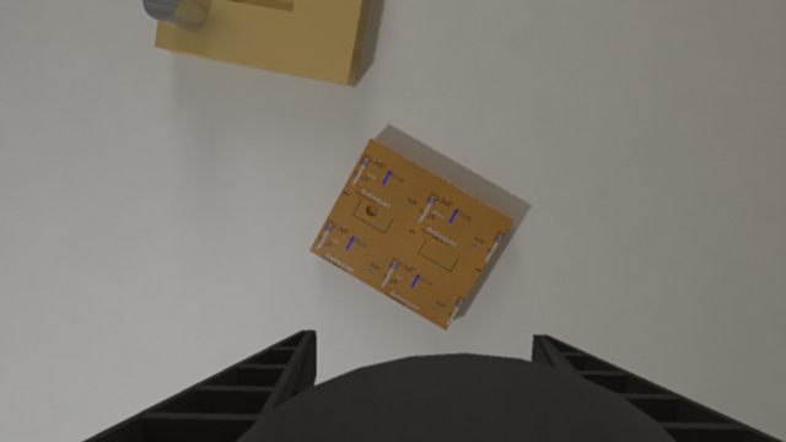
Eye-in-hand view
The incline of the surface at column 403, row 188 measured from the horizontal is 0 deg.
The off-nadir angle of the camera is 10 deg.
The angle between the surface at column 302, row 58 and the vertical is 90 deg.
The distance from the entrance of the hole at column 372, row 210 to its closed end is 0.4 centimetres.
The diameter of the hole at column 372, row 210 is 0.9 centimetres.
